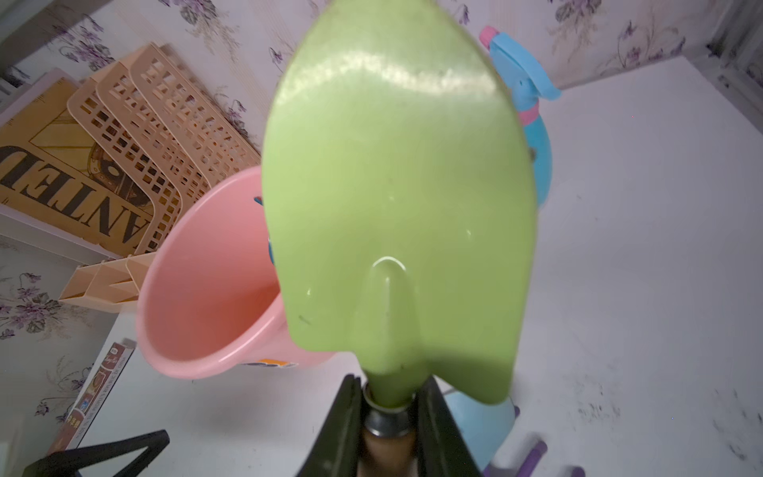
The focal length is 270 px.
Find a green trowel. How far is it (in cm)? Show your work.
Pixel: (398, 186)
Edge pixels: (264, 203), (536, 203)
Apparent span = 536 - 264 = 272 px
Real span ≈ 6.6 cm
Depth = focal length × real span / apparent span = 270 × 6.6 / 272 = 6.6 cm
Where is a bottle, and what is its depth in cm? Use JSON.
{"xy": [520, 70], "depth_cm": 24.5}
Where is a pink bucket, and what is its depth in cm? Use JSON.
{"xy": [218, 300], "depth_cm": 34.4}
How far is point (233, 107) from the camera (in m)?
0.552
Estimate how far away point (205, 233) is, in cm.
34.1
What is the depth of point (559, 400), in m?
0.268
